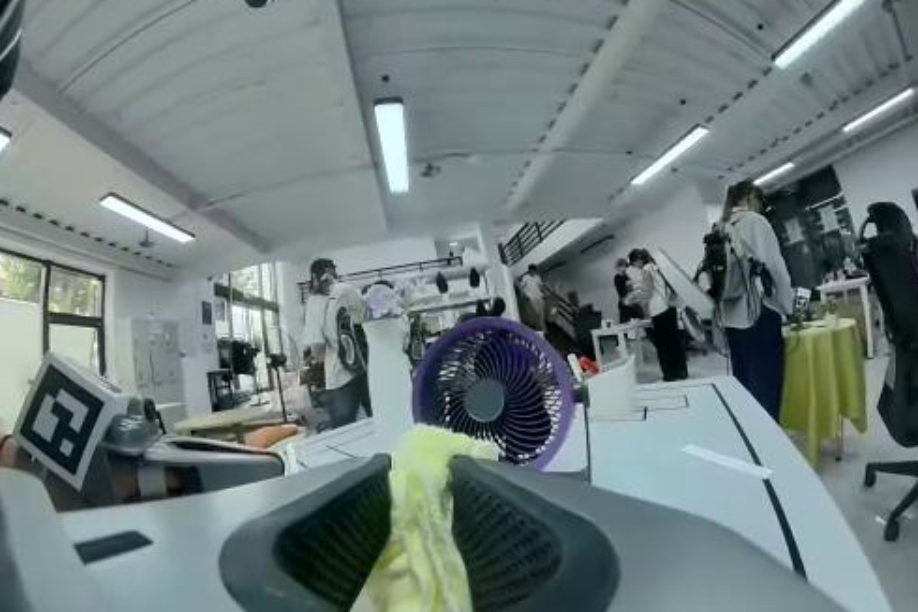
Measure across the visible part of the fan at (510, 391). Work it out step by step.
True size ≈ 14.1 cm
Edges: (428, 354), (572, 419)
Size in pixels = √((572 − 428)² + (419 − 354)²) = 158 px
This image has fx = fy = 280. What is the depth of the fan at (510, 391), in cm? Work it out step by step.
Depth = focal length × true size ÷ size in pixels = 280 × 14.1 ÷ 158 = 25.0 cm
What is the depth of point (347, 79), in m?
1.53
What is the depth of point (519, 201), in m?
3.81
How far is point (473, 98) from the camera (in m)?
2.06
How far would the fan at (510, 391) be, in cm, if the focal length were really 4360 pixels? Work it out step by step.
Depth = focal length × true size ÷ size in pixels = 4360 × 14.1 ÷ 158 = 389.1 cm
